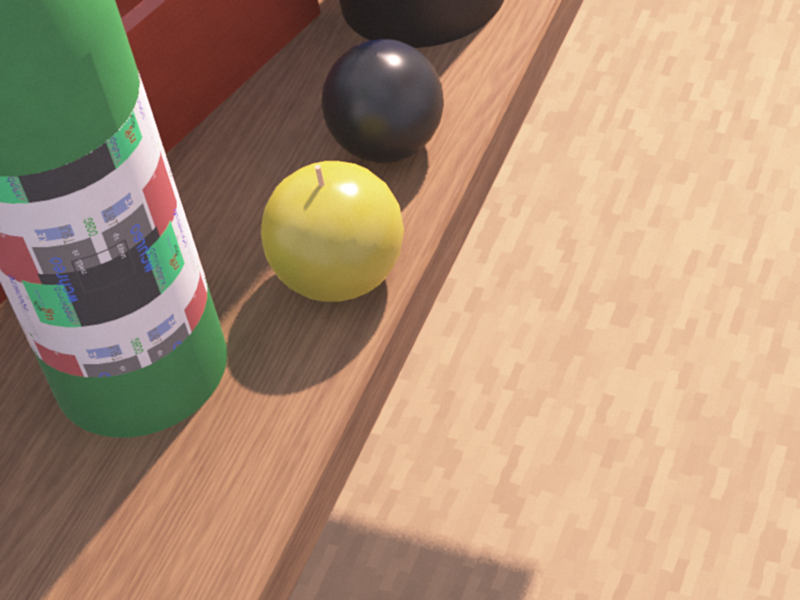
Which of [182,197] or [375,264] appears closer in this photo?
[375,264]

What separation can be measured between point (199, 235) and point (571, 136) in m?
1.061

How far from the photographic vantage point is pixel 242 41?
0.783m

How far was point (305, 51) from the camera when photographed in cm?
80.7

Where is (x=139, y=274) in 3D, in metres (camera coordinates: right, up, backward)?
(-0.098, 0.010, -0.592)

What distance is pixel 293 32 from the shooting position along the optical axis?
2.671ft

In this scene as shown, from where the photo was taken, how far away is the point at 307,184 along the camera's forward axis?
65.8cm

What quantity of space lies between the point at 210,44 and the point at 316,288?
0.550 ft

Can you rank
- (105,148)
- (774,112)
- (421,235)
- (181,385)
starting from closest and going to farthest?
(105,148) → (181,385) → (421,235) → (774,112)

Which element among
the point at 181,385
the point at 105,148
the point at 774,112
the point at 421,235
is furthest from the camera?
the point at 774,112

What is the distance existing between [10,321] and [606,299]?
0.947m

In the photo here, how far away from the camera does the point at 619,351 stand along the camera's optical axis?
5.007 feet

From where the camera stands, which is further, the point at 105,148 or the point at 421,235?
the point at 421,235

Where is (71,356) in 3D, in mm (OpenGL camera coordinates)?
(-128, -22, -615)

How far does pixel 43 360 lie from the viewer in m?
0.632

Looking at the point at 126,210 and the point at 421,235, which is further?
the point at 421,235

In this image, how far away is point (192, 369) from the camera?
64.3cm

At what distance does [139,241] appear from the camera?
58.4 centimetres

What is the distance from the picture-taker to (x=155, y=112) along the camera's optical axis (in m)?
0.750

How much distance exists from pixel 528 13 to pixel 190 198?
0.660 feet

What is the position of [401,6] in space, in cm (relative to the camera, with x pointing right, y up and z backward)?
(0.1, 14.5, -77.9)

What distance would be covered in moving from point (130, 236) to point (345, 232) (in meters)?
0.103

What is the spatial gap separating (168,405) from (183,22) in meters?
0.199
